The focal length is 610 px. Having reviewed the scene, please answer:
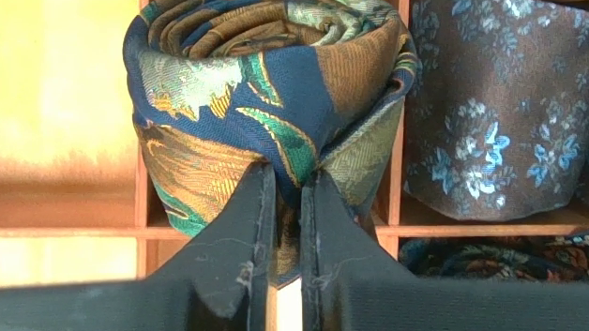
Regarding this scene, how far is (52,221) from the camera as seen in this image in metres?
0.21

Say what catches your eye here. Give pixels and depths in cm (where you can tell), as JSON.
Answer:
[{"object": "wooden tray", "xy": [4, 212], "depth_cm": 21.4}, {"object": "rolled tie", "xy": [266, 80]}]

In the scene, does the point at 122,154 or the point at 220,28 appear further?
the point at 122,154

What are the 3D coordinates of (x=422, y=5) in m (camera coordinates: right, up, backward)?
(0.042, 0.053, -0.196)

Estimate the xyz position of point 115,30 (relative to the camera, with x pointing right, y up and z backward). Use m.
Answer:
(-0.070, 0.053, -0.233)

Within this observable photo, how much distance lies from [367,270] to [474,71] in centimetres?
10.9

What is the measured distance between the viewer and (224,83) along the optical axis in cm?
12.7

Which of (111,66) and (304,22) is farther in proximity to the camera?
(111,66)

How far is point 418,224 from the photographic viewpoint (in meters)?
0.21

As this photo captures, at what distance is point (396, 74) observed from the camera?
14.6 cm

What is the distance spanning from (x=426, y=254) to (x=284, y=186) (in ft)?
0.41

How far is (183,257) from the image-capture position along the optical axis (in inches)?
3.64

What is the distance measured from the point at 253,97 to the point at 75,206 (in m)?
0.12

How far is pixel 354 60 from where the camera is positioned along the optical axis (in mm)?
132

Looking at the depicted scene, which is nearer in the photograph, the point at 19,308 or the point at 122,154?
the point at 19,308

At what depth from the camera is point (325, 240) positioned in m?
0.10

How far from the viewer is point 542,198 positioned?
7.59 inches

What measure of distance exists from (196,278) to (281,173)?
52mm
